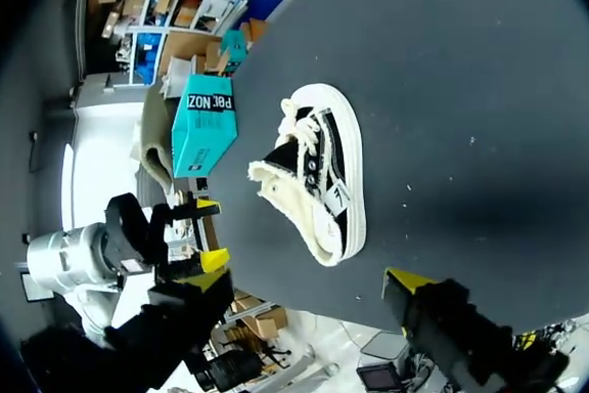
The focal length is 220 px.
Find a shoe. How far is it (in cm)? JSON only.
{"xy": [321, 185], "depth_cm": 24.6}
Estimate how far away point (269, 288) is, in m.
0.518
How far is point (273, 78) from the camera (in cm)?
42.6
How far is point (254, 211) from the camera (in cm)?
53.1
